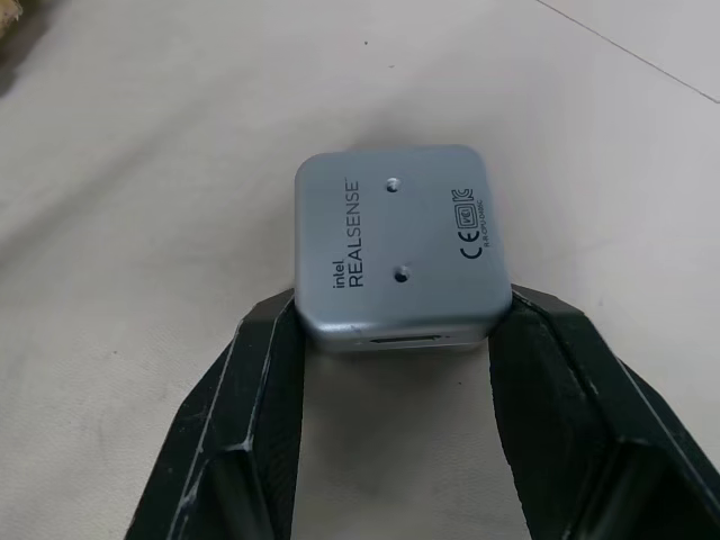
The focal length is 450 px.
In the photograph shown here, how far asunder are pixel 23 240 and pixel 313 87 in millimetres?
90

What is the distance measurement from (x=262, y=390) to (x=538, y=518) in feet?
0.159

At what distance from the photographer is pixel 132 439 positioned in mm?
98

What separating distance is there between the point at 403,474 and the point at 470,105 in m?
0.104

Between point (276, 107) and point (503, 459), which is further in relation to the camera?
point (276, 107)

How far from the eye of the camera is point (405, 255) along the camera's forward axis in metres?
0.086

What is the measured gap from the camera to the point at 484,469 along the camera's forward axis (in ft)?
0.298

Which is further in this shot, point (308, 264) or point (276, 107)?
point (276, 107)

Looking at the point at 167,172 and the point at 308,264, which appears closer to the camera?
the point at 308,264

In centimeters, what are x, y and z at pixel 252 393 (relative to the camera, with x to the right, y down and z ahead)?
(-1.4, 1.8, 6.3)

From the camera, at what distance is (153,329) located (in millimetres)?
106

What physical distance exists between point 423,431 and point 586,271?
58mm

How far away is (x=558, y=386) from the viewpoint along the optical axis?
0.207ft

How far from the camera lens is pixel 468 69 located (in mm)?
139

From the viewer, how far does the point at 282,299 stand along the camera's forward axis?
0.090 meters

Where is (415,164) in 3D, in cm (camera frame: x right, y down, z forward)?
(1.3, -2.2, 9.4)

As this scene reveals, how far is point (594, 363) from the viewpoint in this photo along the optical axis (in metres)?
0.063

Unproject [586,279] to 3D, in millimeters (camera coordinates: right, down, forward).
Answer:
(58, 3, 109)

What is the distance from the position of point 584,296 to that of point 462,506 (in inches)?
2.24

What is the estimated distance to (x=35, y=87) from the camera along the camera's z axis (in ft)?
0.441
